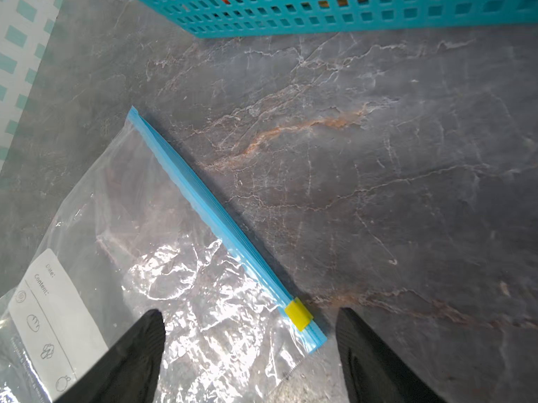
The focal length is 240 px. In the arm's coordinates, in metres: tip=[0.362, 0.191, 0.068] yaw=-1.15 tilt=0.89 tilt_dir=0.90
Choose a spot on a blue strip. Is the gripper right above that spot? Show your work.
Blue strip: pixel (214, 216)
Spot straight below the gripper: (289, 308)
Error right in the picture ≈ -0.053 m
Error up in the picture ≈ 0.055 m
Picture right, in the arm's axes = (cos(yaw), sin(yaw)) = (cos(-1.15), sin(-1.15)) = (0.408, -0.913)
Picture up, in the arm's axes = (-sin(yaw), cos(yaw)) = (0.913, 0.408)
Move = error right * picture right + error up * picture up = -0.053 * (0.408, -0.913) + 0.055 * (0.913, 0.408) = (0.029, 0.071) m
Goal = tip + move = (0.362, 0.191) + (0.029, 0.071) = (0.391, 0.262) m
Distance to move = sqrt(0.029^2 + 0.071^2) = 0.077 m
Lined up (within 0.02 m)? 0.077 >= 0.02, so no
